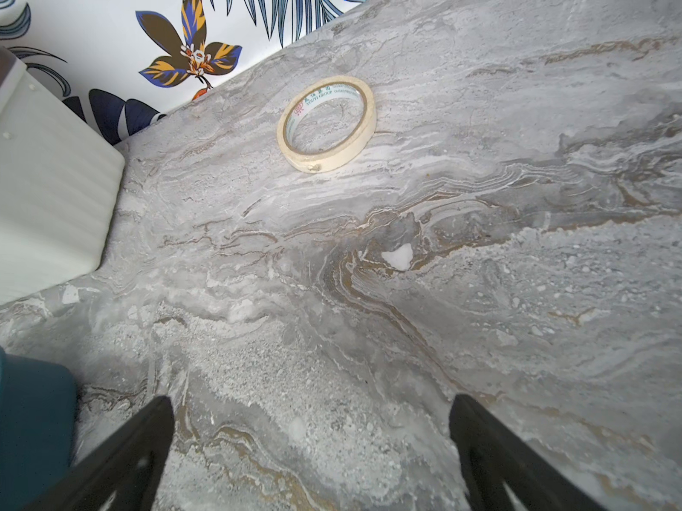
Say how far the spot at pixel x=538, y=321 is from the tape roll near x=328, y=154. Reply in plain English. roughly 0.185 metres
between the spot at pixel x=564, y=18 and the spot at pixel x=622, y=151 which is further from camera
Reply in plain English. That's the spot at pixel x=564, y=18.
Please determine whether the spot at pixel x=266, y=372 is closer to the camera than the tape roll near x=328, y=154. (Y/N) Y
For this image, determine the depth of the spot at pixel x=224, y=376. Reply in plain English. Depth: 0.208 metres.
